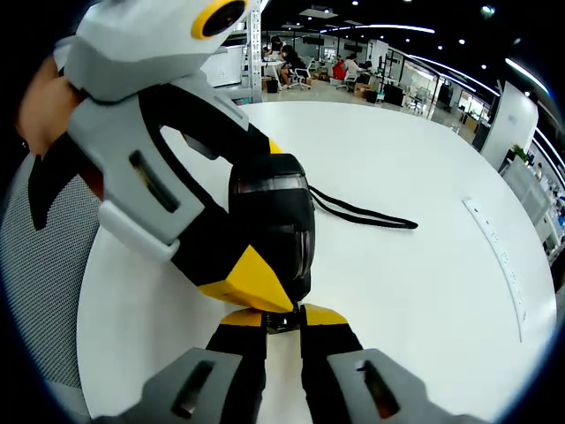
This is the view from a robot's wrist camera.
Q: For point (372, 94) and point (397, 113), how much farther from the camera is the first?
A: 2644 millimeters.
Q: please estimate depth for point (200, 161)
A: 249 millimeters.
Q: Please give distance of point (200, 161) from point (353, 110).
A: 421 millimeters.
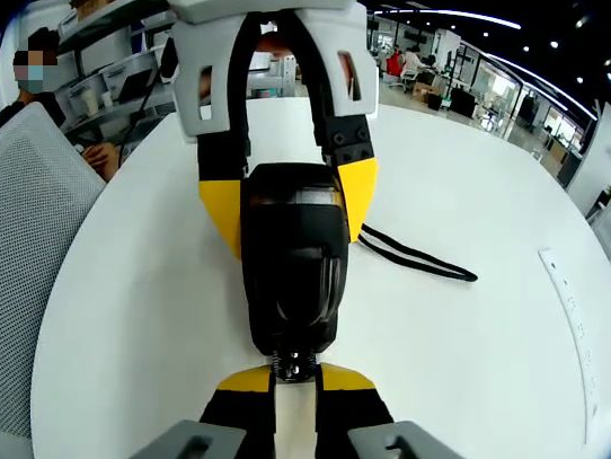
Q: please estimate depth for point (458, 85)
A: 3369 millimeters.
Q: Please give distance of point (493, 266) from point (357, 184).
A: 180 millimeters.
